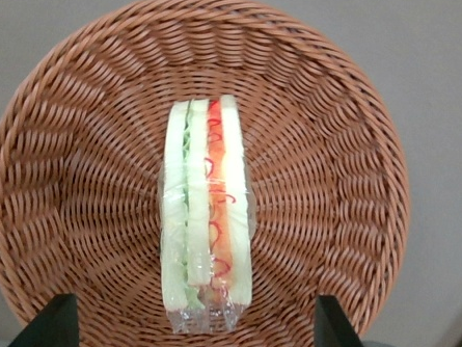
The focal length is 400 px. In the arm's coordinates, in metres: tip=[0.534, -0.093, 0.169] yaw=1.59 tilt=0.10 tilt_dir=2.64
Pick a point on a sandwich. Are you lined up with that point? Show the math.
Sandwich: at (207, 219)
Where the gripper would land: (201, 266)
Offset right in the image ≈ 0.003 m
Offset up in the image ≈ 0.021 m
Image right, in the arm's axes = (cos(yaw), sin(yaw)) = (cos(1.59), sin(1.59)) = (-0.019, 1.000)
Image up, in the arm's axes = (-sin(yaw), cos(yaw)) = (-1.000, -0.019)
Move = offset right × image right + offset up × image up = 0.003 × (-0.019, 1.000) + 0.021 × (-1.000, -0.019) = (-0.021, 0.003) m
Goal = tip + move = (0.534, -0.093) + (-0.021, 0.003) = (0.513, -0.090) m
Distance to move = √((-0.021)² + 0.003²) = 0.021 m
Lined up (within 0.02 m)? 0.021 ≥ 0.02, so no
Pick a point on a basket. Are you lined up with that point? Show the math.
Basket: at (51, 136)
Where the gripper would land: (201, 266)
Offset right in the image ≈ -0.108 m
Offset up in the image ≈ 0.069 m
Image right, in the arm's axes = (cos(yaw), sin(yaw)) = (cos(1.59), sin(1.59)) = (-0.019, 1.000)
Image up, in the arm's axes = (-sin(yaw), cos(yaw)) = (-1.000, -0.019)
Move = offset right × image right + offset up × image up = -0.108 × (-0.019, 1.000) + 0.069 × (-1.000, -0.019) = (-0.067, -0.109) m
Goal = tip + move = (0.534, -0.093) + (-0.067, -0.109) = (0.467, -0.202) m
Distance to move = √((-0.067)² + (-0.109)²) = 0.128 m
Lined up (within 0.02 m)? 0.128 ≥ 0.02, so no
